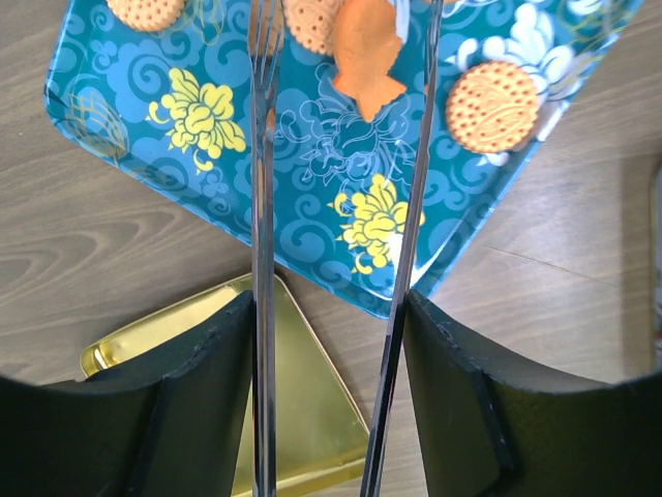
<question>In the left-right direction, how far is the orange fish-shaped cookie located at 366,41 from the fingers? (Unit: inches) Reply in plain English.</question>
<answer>Probably 0.7 inches right.</answer>
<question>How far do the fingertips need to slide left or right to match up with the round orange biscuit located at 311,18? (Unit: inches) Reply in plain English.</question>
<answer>From here, 0.4 inches left.</answer>
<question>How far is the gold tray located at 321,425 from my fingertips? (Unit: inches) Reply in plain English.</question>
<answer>Around 7.3 inches to the gold tray.</answer>
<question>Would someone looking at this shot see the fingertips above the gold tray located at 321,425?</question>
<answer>Yes.</answer>
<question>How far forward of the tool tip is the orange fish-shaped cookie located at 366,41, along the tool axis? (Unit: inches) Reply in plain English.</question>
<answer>4.9 inches more.</answer>
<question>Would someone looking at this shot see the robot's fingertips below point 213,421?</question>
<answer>No.</answer>
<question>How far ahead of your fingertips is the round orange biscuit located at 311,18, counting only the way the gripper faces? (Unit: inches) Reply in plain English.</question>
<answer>5.6 inches or so.</answer>
